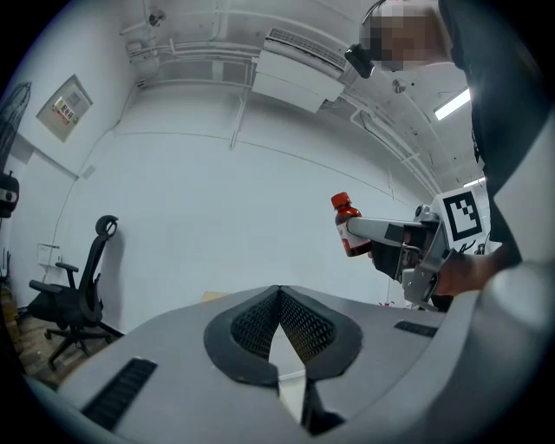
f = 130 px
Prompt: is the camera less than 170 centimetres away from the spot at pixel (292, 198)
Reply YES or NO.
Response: YES.

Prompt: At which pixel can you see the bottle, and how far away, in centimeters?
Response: (347, 212), 19 centimetres

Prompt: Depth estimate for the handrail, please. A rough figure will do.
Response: I can't see the handrail here.

